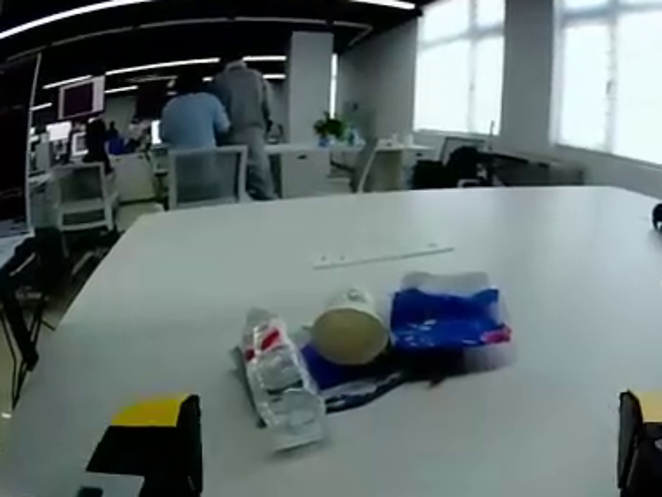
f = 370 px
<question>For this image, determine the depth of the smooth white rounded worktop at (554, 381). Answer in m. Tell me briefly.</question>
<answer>0.3 metres from the camera.</answer>
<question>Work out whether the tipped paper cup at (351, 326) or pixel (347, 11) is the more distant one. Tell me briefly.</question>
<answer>Pixel (347, 11) is further.</answer>
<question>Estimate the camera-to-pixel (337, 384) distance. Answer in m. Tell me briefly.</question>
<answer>Maybe 0.4 metres.</answer>
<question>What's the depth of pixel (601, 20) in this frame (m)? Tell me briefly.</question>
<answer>Roughly 1.9 metres.</answer>
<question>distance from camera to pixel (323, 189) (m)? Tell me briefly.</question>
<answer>3.5 metres from the camera.</answer>
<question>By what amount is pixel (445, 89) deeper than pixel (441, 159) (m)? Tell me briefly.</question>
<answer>Around 0.8 metres, I think.</answer>
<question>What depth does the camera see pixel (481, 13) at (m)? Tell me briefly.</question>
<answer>Close to 3.1 metres.</answer>
